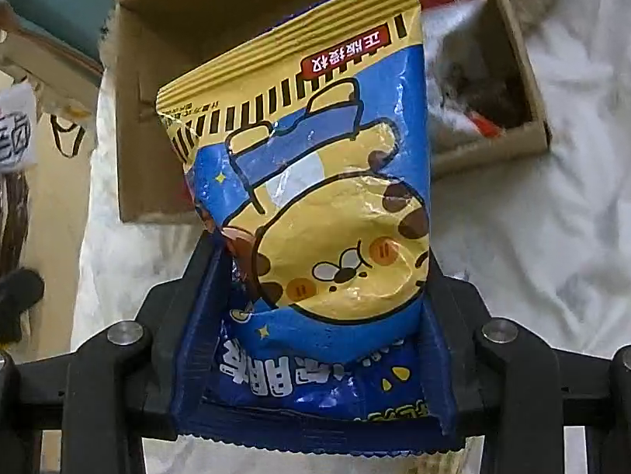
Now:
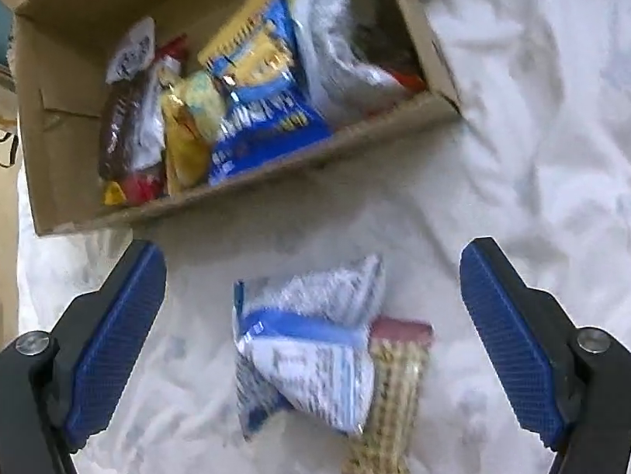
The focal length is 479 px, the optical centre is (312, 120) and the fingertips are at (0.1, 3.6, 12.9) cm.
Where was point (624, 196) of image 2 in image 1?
out of view
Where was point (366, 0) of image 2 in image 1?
[473, 30]
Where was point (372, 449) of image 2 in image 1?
[433, 459]
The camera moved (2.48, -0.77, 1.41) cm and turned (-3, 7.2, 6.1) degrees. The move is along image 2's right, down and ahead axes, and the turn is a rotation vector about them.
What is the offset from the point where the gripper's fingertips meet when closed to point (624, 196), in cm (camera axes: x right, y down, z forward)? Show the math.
In image 1: out of view, so can't triangulate
Estimated depth: about 19.9 cm
Right of the camera: about 15.5 cm
Down from the camera: about 3.7 cm
Offset = (right, down, depth) - fingertips = (15.5, 3.7, 19.9) - (0.1, 3.6, 12.9) = (15.4, 0.1, 7.0) cm
Between the fingers? no
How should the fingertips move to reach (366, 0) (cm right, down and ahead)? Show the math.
In image 1: (473, 30)
Lens distortion: too large to triangulate
Estimated depth: about 25.5 cm
Right of the camera: about 3.0 cm
Down from the camera: about -6.6 cm
Offset = (right, down, depth) - fingertips = (3.0, -6.6, 25.5) - (0.1, 3.6, 12.9) = (2.9, -10.2, 12.6) cm
Between the fingers? no
